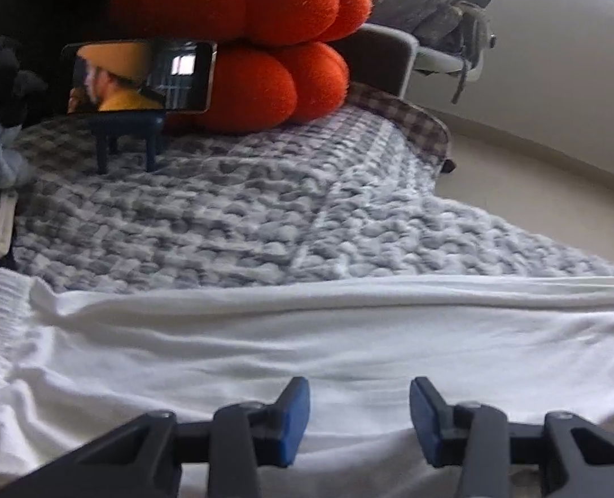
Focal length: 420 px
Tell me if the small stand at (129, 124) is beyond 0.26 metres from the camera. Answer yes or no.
Yes
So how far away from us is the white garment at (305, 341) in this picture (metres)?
0.205 metres
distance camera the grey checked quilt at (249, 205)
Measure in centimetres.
35.1 centimetres
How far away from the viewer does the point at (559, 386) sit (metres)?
0.193 metres
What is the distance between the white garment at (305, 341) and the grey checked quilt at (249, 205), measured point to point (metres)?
0.174 metres
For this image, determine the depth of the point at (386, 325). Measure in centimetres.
21.7 centimetres
